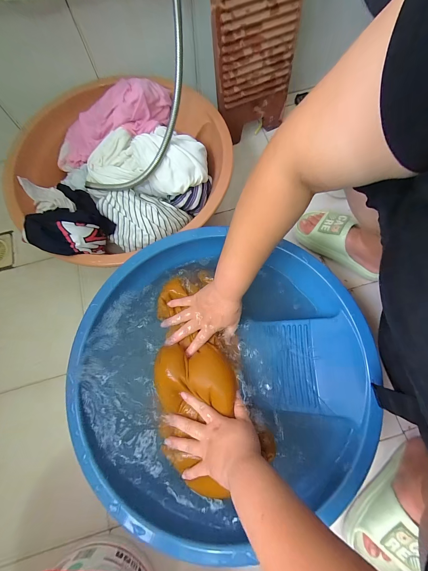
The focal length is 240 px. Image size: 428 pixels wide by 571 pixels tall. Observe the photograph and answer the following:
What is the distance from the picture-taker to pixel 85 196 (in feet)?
1.790

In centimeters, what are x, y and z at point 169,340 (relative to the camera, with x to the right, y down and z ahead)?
(-7.9, 9.9, 42.6)

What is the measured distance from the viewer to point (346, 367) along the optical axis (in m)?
0.388

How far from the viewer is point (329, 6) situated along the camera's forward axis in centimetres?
57.8

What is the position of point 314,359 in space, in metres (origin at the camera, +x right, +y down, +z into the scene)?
(0.172, 0.126, 0.407)

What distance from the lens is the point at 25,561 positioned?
0.441 meters

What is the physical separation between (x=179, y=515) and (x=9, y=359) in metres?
0.521

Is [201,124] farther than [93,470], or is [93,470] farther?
[201,124]

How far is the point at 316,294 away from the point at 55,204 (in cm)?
55.7

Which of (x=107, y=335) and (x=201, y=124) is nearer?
(x=107, y=335)

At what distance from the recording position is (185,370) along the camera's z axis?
1.265 ft

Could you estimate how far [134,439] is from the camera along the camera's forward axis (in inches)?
14.70

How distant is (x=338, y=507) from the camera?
331mm

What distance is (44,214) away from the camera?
0.498m

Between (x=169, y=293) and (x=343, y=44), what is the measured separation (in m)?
0.925

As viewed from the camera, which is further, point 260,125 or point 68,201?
point 260,125

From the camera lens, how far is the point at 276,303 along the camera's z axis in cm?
47.5

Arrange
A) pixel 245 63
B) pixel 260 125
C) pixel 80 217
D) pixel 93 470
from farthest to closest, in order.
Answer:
pixel 260 125, pixel 245 63, pixel 80 217, pixel 93 470

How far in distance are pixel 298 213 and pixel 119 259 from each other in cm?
33.1

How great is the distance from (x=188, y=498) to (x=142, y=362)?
21.3 centimetres

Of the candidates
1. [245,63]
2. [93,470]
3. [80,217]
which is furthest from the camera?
[245,63]

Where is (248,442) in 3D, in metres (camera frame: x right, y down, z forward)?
(0.046, 0.209, 0.315)

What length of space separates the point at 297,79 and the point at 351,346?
0.777 meters
